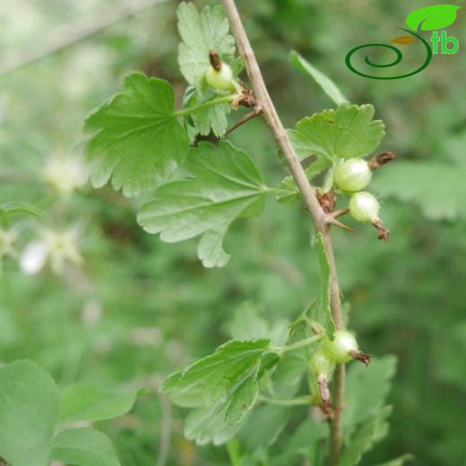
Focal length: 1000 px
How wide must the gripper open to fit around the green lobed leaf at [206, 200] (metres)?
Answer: About 0.027 m.
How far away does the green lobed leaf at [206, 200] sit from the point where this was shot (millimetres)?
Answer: About 226 mm.
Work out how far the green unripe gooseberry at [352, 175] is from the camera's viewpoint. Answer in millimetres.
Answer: About 211 mm.
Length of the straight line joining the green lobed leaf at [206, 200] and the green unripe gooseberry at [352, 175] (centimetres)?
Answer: About 3.5 cm.
